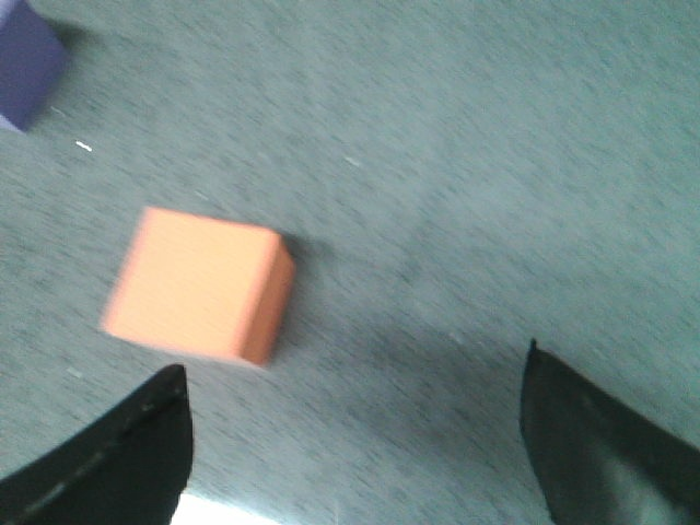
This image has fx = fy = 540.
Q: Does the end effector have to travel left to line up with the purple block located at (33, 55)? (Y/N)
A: Y.
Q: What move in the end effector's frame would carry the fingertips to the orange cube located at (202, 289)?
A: Left 6.7 centimeters / down 2.9 centimeters / forward 11.8 centimeters.
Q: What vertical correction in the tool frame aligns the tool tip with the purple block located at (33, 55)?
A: Up 6.6 centimeters.
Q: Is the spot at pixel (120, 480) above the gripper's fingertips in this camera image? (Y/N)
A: N.
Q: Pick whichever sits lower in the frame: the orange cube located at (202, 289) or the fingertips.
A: The fingertips.
